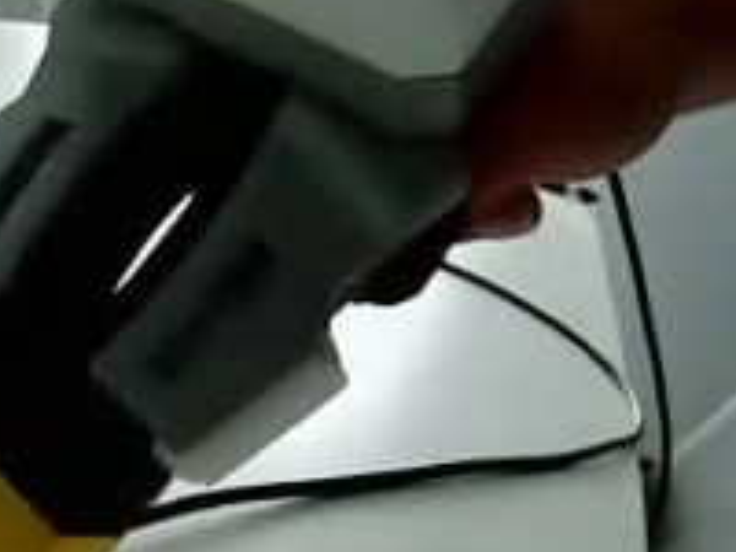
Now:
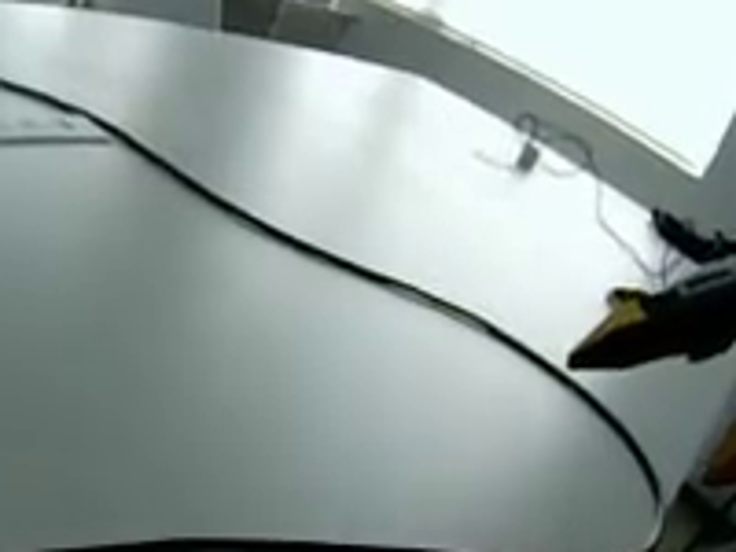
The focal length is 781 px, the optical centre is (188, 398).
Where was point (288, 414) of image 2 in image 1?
hidden
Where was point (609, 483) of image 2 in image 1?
[558, 373]
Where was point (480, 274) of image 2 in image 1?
hidden
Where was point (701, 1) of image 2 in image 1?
out of view
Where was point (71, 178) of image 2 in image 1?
out of view
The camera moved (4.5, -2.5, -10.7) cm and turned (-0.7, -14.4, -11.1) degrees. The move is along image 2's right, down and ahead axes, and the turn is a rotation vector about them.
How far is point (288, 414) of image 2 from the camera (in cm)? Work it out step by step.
In image 1: hidden, so can't triangulate
Depth by eye ≈ 43.7 cm
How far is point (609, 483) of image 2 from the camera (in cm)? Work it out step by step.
In image 1: (558, 373)
Lens distortion: too large to triangulate
Depth by eye ≈ 49.7 cm
